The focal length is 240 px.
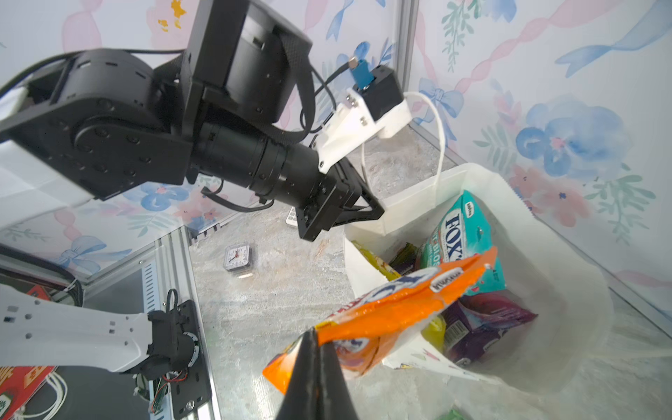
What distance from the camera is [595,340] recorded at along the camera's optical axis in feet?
0.623

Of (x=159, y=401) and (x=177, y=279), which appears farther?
(x=177, y=279)

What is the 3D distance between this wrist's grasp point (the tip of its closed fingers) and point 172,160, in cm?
13.8

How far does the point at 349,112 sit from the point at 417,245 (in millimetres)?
274

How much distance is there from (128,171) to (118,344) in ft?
0.991

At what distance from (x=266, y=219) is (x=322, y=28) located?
43.1cm

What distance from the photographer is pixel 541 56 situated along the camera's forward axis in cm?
38.6

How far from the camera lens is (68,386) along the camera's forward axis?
500mm

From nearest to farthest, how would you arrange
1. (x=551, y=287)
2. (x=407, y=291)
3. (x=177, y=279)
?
(x=407, y=291) < (x=551, y=287) < (x=177, y=279)

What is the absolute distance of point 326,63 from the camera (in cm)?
55.3

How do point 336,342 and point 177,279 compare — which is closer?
point 336,342

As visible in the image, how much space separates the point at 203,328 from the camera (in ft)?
1.685

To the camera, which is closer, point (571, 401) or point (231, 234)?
point (571, 401)

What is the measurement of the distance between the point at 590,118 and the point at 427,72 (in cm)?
33.6

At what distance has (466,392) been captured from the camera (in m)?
0.377

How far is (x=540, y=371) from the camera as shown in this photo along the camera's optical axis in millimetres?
208

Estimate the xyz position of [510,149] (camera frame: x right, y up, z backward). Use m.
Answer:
(0.409, 0.121, -0.500)

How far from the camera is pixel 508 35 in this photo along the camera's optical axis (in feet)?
1.351

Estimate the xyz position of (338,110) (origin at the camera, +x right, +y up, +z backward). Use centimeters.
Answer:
(1.8, 8.1, -20.4)

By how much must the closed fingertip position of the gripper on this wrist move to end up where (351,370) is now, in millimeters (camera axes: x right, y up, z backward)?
(15, -10, 0)

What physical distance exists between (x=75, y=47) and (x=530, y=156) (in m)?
0.799

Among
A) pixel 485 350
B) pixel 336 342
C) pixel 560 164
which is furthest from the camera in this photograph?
pixel 560 164

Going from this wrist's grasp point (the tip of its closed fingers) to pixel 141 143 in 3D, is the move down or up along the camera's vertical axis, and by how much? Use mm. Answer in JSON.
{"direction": "up", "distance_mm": 88}

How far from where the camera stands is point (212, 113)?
0.572 feet

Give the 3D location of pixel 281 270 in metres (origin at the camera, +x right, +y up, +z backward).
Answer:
(-0.085, -0.132, -0.545)

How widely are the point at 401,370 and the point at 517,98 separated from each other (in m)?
0.515

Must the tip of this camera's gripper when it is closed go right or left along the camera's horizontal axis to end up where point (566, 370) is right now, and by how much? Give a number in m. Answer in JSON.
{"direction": "right", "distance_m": 0.201}
